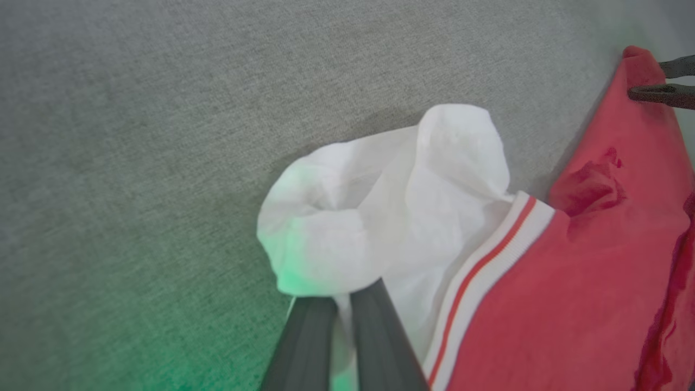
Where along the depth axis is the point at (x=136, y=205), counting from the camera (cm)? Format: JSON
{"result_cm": 10.2}
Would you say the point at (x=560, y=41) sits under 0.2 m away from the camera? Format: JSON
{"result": false}
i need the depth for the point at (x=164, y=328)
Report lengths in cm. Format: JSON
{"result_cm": 9.7}
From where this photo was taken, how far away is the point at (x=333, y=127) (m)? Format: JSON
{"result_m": 0.138}
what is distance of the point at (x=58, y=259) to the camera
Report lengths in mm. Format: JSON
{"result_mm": 91}
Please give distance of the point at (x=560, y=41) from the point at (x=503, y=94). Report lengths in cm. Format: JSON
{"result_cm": 12.8}
